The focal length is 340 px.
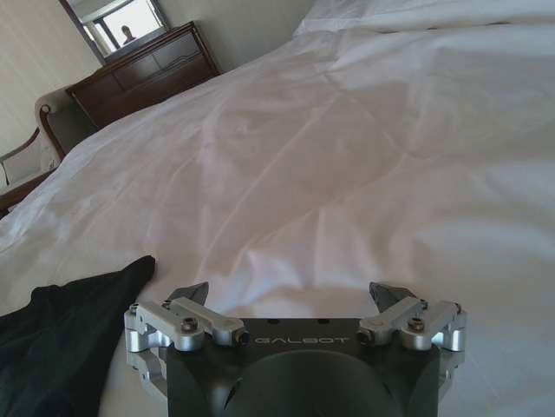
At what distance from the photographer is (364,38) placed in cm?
64.6

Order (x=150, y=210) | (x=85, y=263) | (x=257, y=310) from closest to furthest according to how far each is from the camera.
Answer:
1. (x=257, y=310)
2. (x=85, y=263)
3. (x=150, y=210)

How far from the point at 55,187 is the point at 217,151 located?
0.561 meters

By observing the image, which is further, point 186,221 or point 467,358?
point 186,221

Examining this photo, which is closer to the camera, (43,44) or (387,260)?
(387,260)

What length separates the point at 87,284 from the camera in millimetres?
391

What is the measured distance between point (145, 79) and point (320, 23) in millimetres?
2005

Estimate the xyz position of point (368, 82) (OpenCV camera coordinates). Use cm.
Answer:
(14.7, -20.0, 52.5)

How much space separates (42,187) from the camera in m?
1.020

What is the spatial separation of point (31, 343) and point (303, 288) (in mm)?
270

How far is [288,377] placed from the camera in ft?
0.325

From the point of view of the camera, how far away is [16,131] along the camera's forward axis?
10.608ft

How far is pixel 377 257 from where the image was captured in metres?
0.220

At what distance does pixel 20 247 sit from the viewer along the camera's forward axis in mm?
573

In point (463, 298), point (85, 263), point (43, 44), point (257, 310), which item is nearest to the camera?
point (463, 298)

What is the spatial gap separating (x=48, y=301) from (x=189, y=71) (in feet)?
8.780

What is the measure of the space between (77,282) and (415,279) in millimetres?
382

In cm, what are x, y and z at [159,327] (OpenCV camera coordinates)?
(-4.5, 4.6, 13.4)

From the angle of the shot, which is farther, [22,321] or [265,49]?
[265,49]

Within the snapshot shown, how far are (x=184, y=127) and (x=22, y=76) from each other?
3.185 meters

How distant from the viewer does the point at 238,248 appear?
32.4 cm

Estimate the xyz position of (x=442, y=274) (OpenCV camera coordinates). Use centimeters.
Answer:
(9.5, 3.6, 19.0)

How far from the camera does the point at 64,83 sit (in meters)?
3.084
